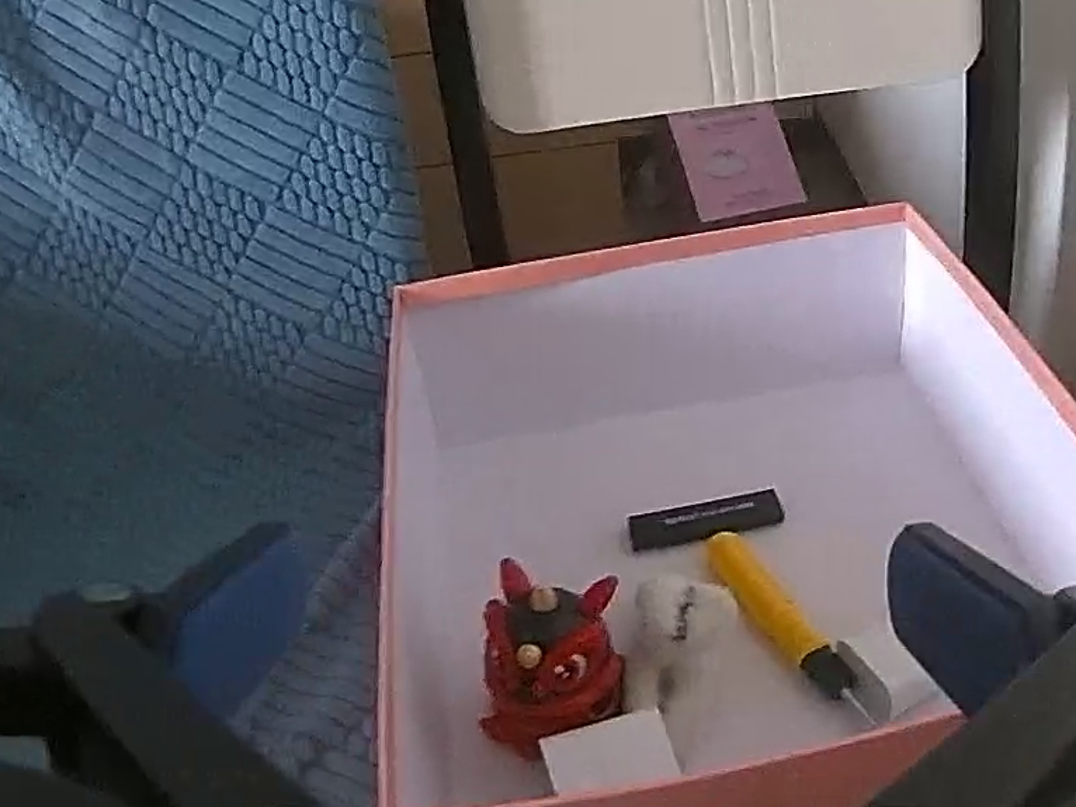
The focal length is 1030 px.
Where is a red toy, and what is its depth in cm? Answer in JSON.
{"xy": [554, 665], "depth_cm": 38.4}
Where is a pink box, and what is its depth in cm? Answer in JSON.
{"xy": [828, 362], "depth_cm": 61.8}
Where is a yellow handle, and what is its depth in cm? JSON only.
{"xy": [740, 571], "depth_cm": 48.6}
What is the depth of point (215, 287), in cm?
59.0
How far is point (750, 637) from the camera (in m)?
0.469
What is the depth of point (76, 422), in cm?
61.1
